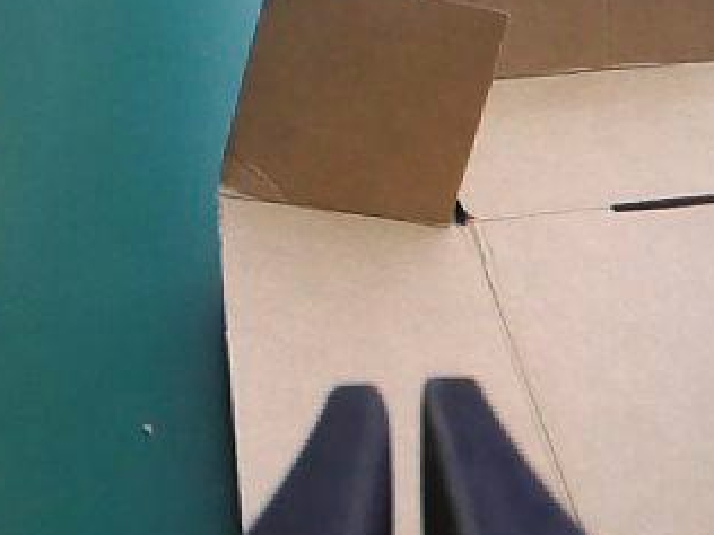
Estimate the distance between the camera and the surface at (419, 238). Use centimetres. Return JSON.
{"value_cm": 43.2}
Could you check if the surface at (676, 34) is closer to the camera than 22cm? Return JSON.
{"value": false}
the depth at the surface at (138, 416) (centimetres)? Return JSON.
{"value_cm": 37.0}
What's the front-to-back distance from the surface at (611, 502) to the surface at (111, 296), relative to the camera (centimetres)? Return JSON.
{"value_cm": 7.0}
